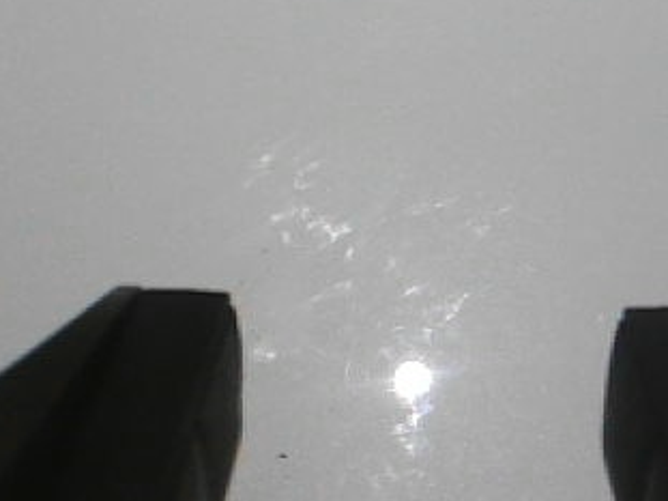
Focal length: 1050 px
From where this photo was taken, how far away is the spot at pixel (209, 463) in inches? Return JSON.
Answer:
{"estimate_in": 4.2}
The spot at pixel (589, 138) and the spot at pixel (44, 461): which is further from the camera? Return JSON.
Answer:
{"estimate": "spot at pixel (589, 138)"}
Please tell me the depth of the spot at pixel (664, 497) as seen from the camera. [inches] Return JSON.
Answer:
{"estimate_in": 3.6}
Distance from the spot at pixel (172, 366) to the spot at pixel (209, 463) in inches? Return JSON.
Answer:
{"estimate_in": 0.4}
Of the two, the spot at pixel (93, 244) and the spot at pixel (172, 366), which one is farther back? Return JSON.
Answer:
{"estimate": "spot at pixel (93, 244)"}
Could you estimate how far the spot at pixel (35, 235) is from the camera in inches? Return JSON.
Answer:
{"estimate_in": 18.8}
